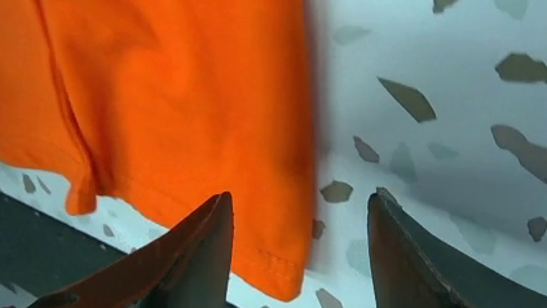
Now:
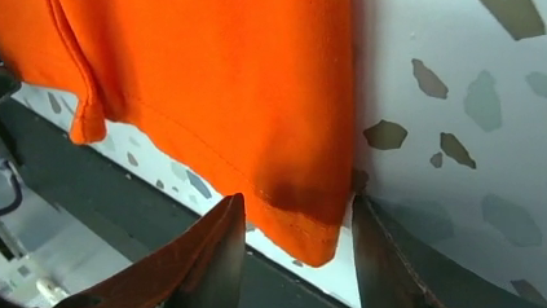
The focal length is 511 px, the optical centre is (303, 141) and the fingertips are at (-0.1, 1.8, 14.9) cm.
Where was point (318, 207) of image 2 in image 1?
[287, 250]
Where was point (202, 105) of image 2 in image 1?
[190, 177]
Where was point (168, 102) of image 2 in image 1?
[156, 177]
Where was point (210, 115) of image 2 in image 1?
[196, 185]
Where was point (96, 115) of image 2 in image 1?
[90, 190]
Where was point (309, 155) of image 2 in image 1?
[280, 207]
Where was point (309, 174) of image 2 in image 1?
[280, 222]
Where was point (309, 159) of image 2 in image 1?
[280, 211]
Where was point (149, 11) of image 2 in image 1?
[150, 106]
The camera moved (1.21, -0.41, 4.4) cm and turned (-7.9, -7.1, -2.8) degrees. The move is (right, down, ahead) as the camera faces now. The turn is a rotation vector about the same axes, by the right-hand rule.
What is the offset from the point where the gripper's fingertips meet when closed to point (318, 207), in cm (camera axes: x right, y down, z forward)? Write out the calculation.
In image 1: (287, 250)
Lens distortion: small
Corrected for the turn = (287, 250) rotated by (7.9, 7.1, 2.8) degrees = (347, 179)
Disparity in x = 347 - 318 = 29 px
Pixels from centre = 347 - 303 = 44 px
Depth = (focal length × move right - pixels from centre × move ahead) / disparity = (511 × 1.21 - 44 × 4.4) / 29 = (618.31 - 193.6) / 29 = 424.71 / 29 = 14.6 cm
Right of the camera = (x - centre x) × depth / focal length = (318 - 303) × 14.6 / 511 = 0.4 cm
Down from the camera = (y - centre y) × depth / focal length = (207 - 141) × 14.6 / 511 = 1.9 cm
From the fingertips = (right, down, depth) - fingertips = (0.4, 1.9, 14.6) - (-0.1, 1.8, 14.9) = (0.5, 0.1, -0.3) cm
Is that point where the fingertips would close? yes
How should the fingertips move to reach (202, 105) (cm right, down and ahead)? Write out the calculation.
In image 1: (190, 177)
Lens distortion: small
Corrected for the turn = (190, 177) rotated by (7.9, 7.1, 2.8) degrees = (255, 102)
Disparity in x = 255 - 202 = 53 px
Pixels from centre = 255 - 303 = -48 px
Depth = (focal length × move right - pixels from centre × move ahead) / disparity = (511 × 1.21 - (-48) × 4.4) / 53 = (618.31 - (-211.2)) / 53 = 829.51 / 53 = 15.7 cm
Right of the camera = (x - centre x) × depth / focal length = (202 - 303) × 15.7 / 511 = -3.1 cm
Down from the camera = (y - centre y) × depth / focal length = (105 - 141) × 15.7 / 511 = -1.1 cm
From the fingertips = (right, down, depth) - fingertips = (-3.1, -1.1, 15.7) - (-0.1, 1.8, 14.9) = (-3.0, -2.9, 0.8) cm
Is that point where the fingertips would close? no
